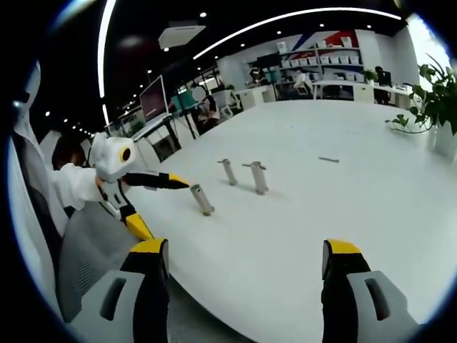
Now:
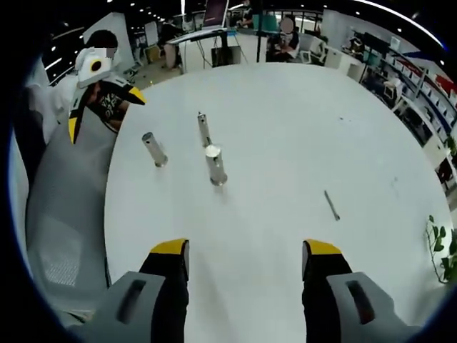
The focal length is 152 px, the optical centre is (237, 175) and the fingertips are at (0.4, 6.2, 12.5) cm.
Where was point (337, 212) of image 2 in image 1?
[335, 159]
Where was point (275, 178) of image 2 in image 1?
[290, 170]
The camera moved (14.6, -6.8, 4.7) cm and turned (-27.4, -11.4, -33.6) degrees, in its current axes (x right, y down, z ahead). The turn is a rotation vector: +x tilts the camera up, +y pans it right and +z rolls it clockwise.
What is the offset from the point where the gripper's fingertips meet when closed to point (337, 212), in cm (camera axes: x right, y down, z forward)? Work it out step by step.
Match in image 1: (335, 159)
Lens distortion: too large to triangulate
Depth ≈ 19.2 cm
Right of the camera ≈ 15.2 cm
Down from the camera ≈ 5.7 cm
Offset = (right, down, depth) − fingertips = (15.2, 5.7, 19.2) − (0.4, 6.2, 12.5) = (14.8, -0.5, 6.7) cm
Between the fingers? no
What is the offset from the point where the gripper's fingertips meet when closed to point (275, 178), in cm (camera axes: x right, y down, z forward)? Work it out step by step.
Match in image 1: (290, 170)
Lens distortion: small
With the camera's turn undone = (290, 170) rotated by (27.4, 11.4, 33.6) degrees = (348, 139)
Parallax in x = 348 − 275 = 73 px
Pixels from centre = 348 − 237 = 111 px
Depth = (focal length × move right − pixels from centre × move ahead) ÷ parallax = (152 × 14.6 − 111 × 4.7) ÷ 73 = (2219.2 − 521.7) ÷ 73 = 1697.5 ÷ 73 = 23.3 cm
Right of the camera ≈ 6.0 cm
Down from the camera ≈ 0.5 cm
Offset = (right, down, depth) − fingertips = (6.0, 0.5, 23.3) − (0.4, 6.2, 12.5) = (5.6, -5.7, 10.8) cm
Between the fingers? no
